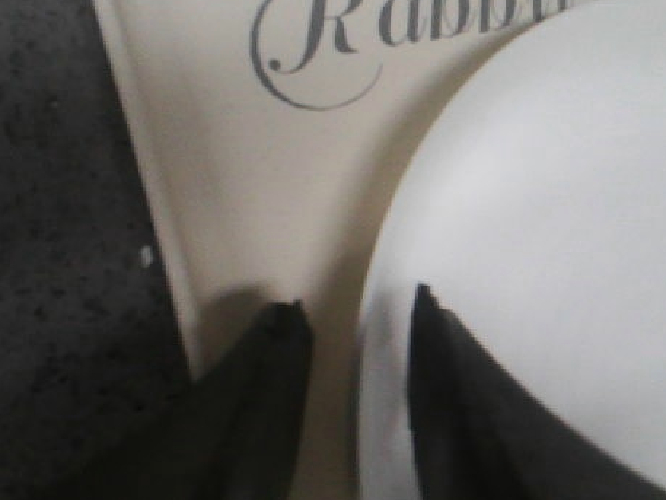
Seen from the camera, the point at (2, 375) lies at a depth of 12.4cm.
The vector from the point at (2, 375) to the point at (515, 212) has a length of 10.3cm.
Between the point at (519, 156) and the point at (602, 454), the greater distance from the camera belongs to the point at (519, 156).
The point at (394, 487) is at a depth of 13.0cm.
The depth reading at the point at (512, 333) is 14.9cm.
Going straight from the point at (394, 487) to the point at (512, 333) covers 4.1cm.
